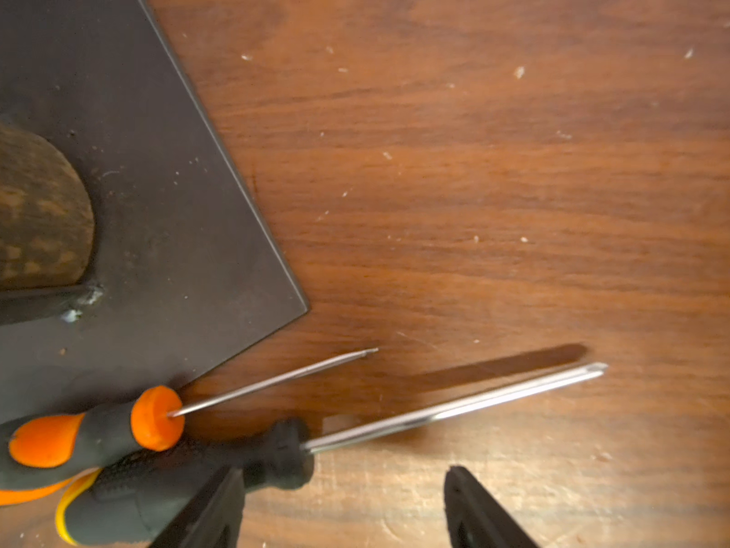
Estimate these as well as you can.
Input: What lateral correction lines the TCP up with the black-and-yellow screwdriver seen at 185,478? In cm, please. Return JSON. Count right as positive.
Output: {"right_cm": -5.0}
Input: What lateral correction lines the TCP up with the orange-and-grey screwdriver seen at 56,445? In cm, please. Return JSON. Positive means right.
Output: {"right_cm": -9.1}
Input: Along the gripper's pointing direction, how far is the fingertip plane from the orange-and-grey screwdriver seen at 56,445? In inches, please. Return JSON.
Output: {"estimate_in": 0.2}
